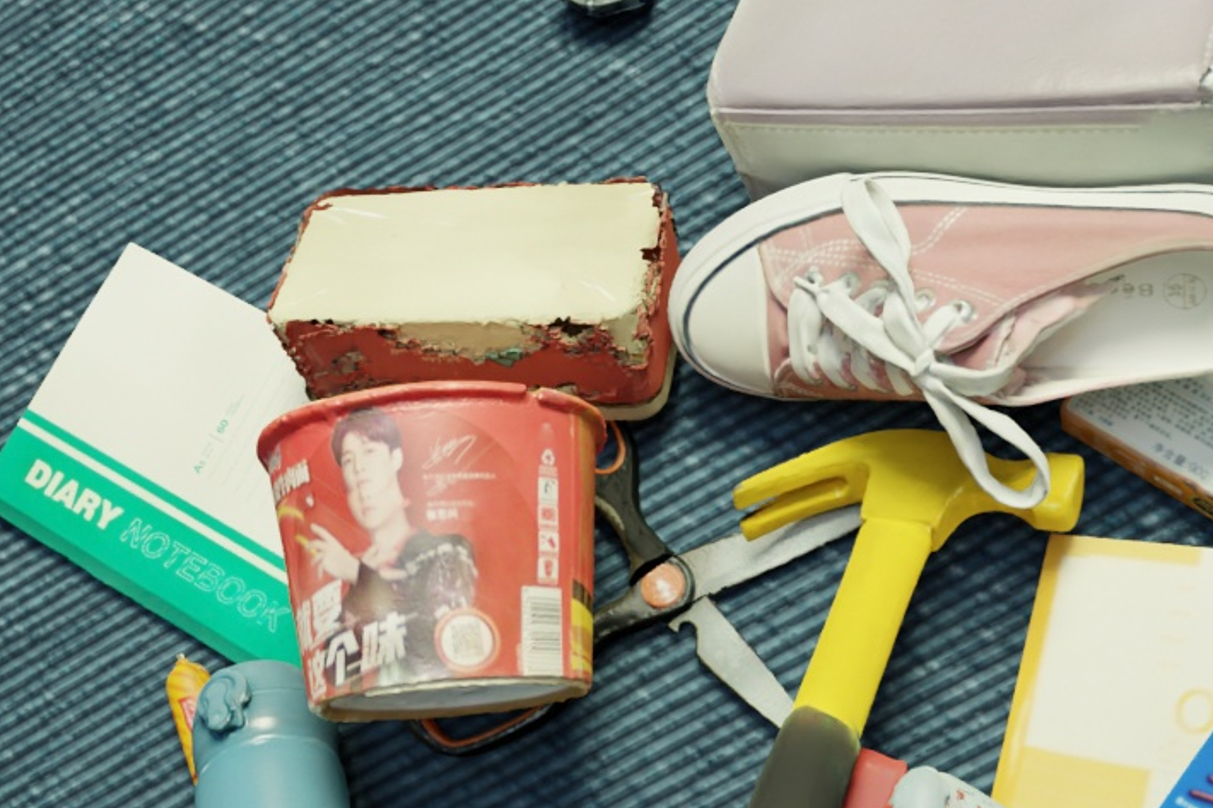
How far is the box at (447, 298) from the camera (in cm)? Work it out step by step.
Edges: (266, 311), (671, 332)
Physical span ≈ 17.3 cm
Span in the image = √((671 − 266)² + (332 − 311)²) = 406 px
Focal length ≈ 1570 px
Distance = focal length × physical span / span in the image = 1570 × 17.3 / 406 = 66.9 cm
